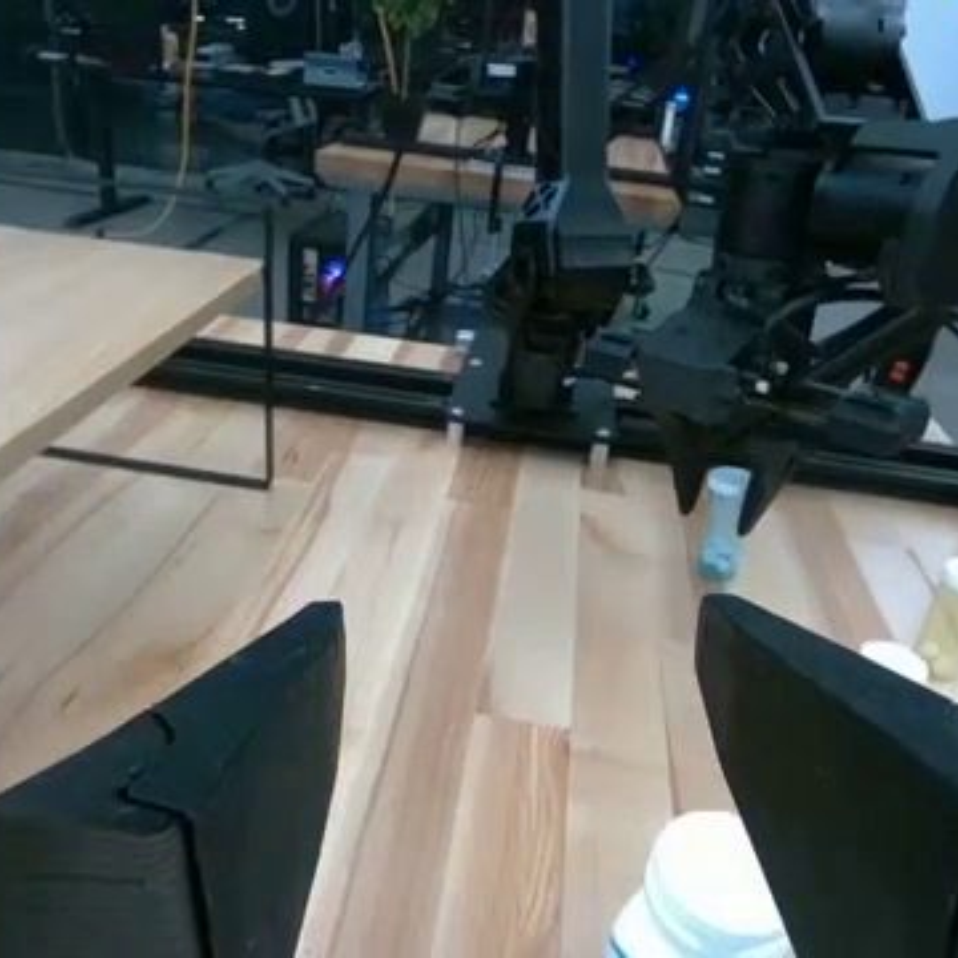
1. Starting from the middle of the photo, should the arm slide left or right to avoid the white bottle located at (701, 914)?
left
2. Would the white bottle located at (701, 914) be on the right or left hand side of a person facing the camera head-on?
left
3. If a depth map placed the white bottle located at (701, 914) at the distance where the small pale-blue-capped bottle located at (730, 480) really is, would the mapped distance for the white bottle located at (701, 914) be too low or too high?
too high
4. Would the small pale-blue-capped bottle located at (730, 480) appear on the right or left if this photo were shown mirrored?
left
